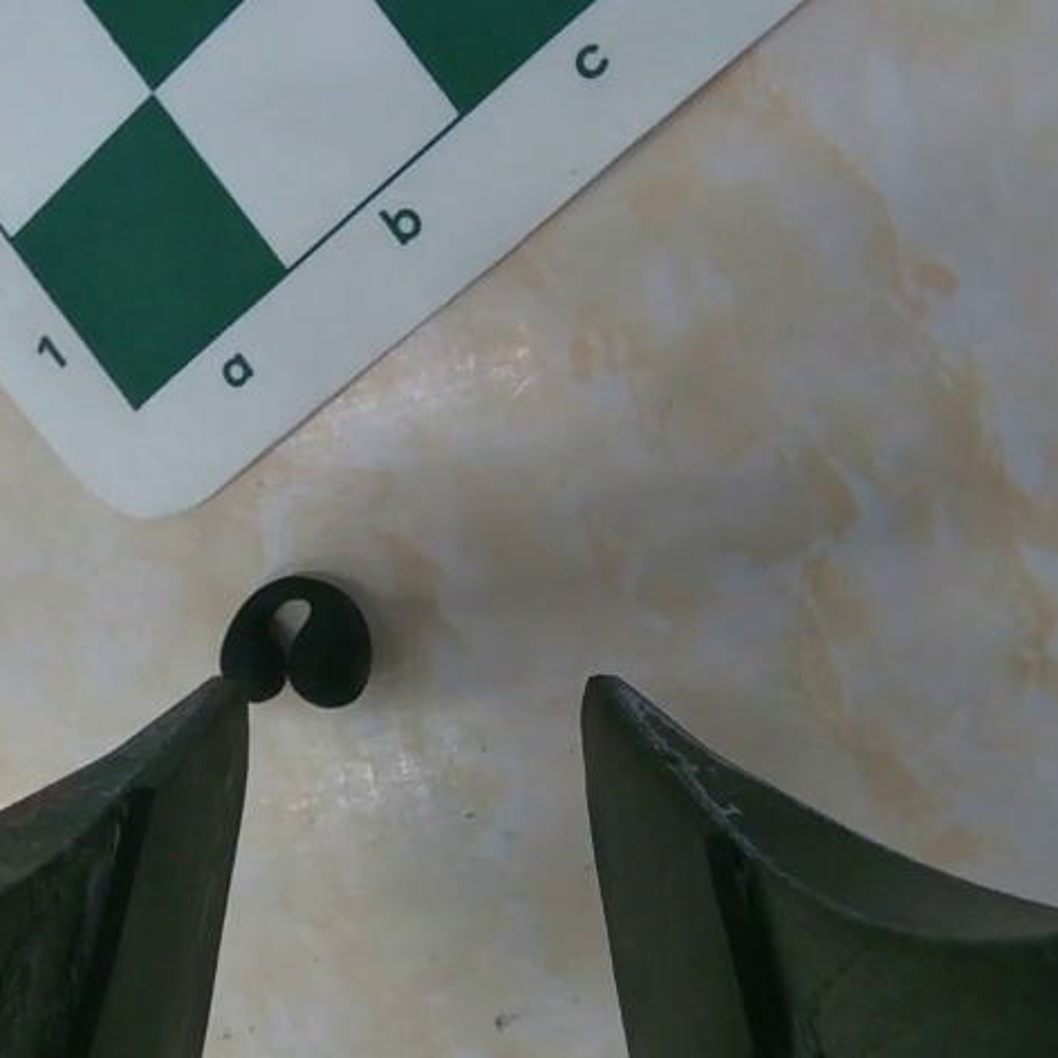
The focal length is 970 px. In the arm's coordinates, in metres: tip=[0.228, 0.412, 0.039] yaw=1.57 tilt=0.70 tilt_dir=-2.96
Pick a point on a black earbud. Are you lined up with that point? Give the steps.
Black earbud: pixel (323, 662)
Spot straight below the gripper: (436, 637)
Gap right in the image ~ -0.018 m
Gap up in the image ~ -0.003 m
Image right, in the arm's axes = (cos(yaw), sin(yaw)) = (cos(1.57), sin(1.57)) = (0.001, 1.000)
Image up, in the arm's axes = (-sin(yaw), cos(yaw)) = (-1.000, 0.001)
Move = gap right * image right + gap up * image up = -0.018 * (0.001, 1.000) + (-0.003) * (-1.000, 0.001) = (0.003, -0.018) m
Goal = tip + move = (0.228, 0.412) + (0.003, -0.018) = (0.231, 0.394) m
Length of the move = sqrt(0.003**2 + (-0.018)**2) = 0.018 m
Lined up (within 0.02 m)? 0.018 < 0.02, so yes
